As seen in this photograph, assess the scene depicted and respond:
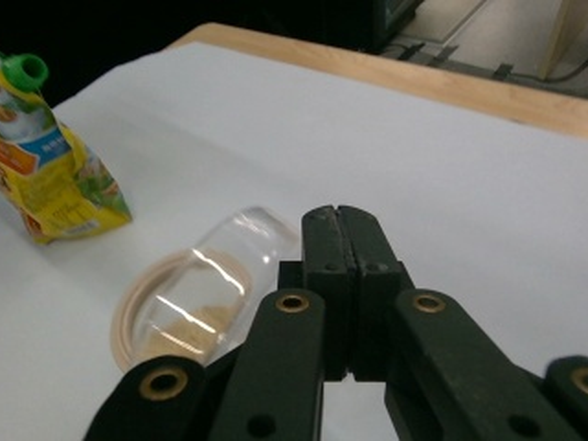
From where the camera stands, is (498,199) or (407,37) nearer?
(498,199)

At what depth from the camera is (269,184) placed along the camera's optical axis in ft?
1.27

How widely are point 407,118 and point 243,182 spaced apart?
17.9 centimetres

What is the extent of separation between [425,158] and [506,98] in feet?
0.45

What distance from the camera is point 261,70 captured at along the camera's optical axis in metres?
0.53

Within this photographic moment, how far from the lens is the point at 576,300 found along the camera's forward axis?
0.835 ft

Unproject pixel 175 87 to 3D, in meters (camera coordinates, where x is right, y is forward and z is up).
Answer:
(-0.163, 0.552, 0.183)

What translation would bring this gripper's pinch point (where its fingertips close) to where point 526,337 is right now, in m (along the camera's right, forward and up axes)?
(0.135, 0.135, -0.065)

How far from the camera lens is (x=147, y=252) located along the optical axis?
0.36 m

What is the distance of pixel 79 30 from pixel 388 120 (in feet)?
3.13

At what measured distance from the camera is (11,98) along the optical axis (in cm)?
26.4

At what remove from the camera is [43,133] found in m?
0.29

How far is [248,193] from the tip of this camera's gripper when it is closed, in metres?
0.28

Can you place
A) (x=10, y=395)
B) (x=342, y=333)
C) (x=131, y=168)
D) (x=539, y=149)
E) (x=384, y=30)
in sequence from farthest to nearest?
(x=384, y=30) > (x=131, y=168) > (x=539, y=149) > (x=10, y=395) > (x=342, y=333)

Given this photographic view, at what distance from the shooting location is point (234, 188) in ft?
1.29

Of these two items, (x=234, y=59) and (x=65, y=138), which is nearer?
(x=65, y=138)

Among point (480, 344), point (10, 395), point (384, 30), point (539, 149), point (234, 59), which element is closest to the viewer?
point (480, 344)

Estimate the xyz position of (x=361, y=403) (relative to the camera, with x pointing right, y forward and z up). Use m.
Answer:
(0.042, 0.244, -0.113)

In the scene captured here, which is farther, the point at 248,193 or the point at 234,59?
the point at 234,59

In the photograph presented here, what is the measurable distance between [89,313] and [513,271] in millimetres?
334

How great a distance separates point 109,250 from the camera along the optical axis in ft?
1.24

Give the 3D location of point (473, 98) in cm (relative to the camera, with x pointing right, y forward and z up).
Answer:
(19.4, 42.6, 13.3)

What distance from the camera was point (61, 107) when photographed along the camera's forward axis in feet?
1.91

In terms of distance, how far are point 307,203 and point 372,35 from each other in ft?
4.98

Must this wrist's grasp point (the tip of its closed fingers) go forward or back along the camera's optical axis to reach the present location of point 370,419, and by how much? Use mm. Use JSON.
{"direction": "forward", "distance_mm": 125}

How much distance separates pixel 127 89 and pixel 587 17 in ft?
6.22

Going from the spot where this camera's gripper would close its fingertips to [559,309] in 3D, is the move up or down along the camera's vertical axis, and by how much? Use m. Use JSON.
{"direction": "down", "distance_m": 0.049}
